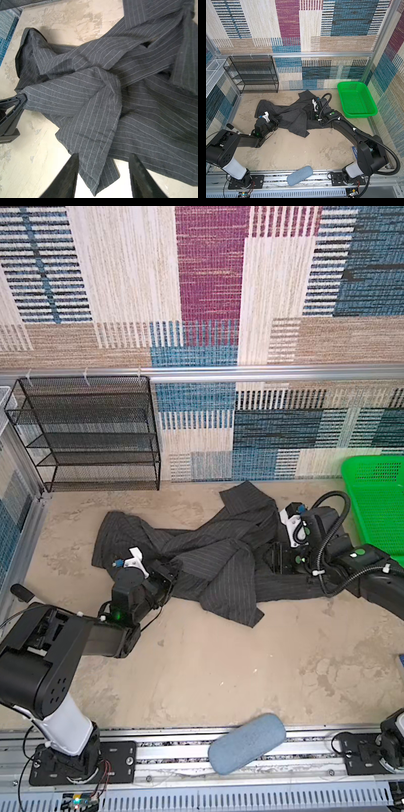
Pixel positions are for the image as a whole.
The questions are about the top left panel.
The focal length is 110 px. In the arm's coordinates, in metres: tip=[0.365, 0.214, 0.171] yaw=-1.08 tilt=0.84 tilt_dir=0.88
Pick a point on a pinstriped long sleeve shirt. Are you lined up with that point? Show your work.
Pinstriped long sleeve shirt: pixel (170, 120)
Where the gripper would land if lowered vertically: (131, 144)
Gap right in the picture ≈ 0.073 m
Gap up in the picture ≈ 0.041 m
Picture right, in the arm's axes = (cos(yaw), sin(yaw)) = (cos(-1.08), sin(-1.08)) = (0.471, -0.882)
Picture up, in the arm's axes = (-sin(yaw), cos(yaw)) = (0.882, 0.471)
Move = gap right × picture right + gap up × picture up = 0.073 × (0.471, -0.882) + 0.041 × (0.882, 0.471) = (0.071, -0.045) m
New position = tip + move = (0.365, 0.214) + (0.071, -0.045) = (0.436, 0.169) m
Distance to move = √(0.071² + (-0.045)²) = 0.084 m
Lined up (within 0.02 m)? 0.084 ≥ 0.02, so no
